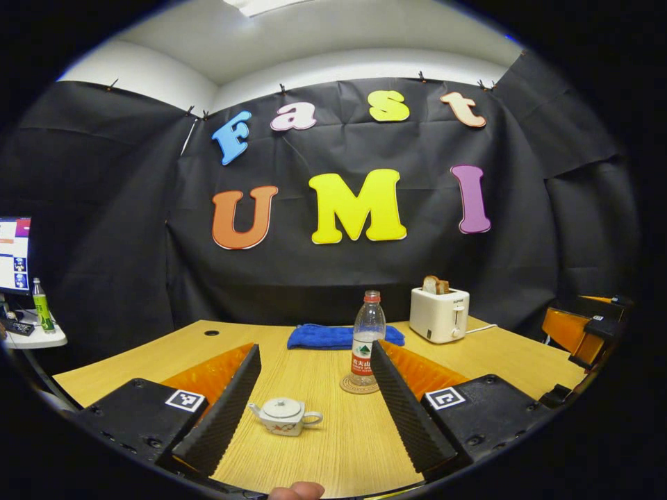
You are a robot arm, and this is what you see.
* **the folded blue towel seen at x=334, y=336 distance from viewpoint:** 61.1 centimeters
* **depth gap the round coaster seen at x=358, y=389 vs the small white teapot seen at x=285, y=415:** 14.5 centimeters
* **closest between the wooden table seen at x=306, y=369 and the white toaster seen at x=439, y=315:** The wooden table
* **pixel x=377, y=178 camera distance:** 77.8 centimeters
